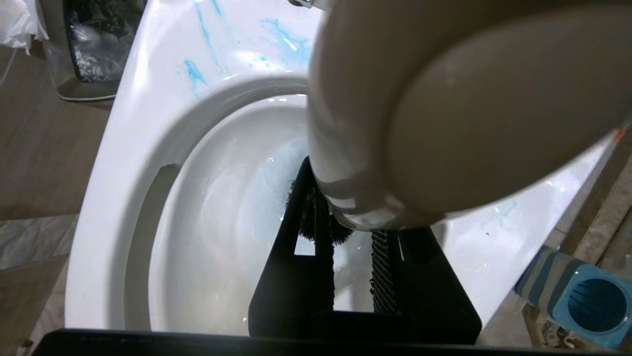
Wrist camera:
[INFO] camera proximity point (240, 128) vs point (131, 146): Point (131, 146).
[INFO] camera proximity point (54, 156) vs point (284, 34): Point (284, 34).
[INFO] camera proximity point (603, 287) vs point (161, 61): Point (161, 61).
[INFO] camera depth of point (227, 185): 39.9 centimetres.
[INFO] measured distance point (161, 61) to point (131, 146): 8.0 centimetres.
